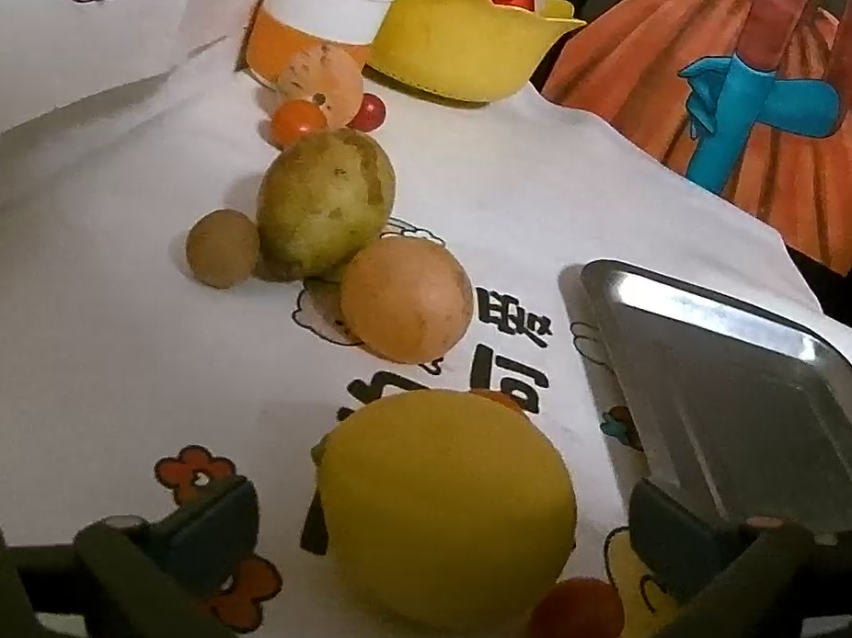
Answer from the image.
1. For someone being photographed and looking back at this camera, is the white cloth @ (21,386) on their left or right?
Right
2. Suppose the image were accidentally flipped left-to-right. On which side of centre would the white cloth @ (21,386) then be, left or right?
Right
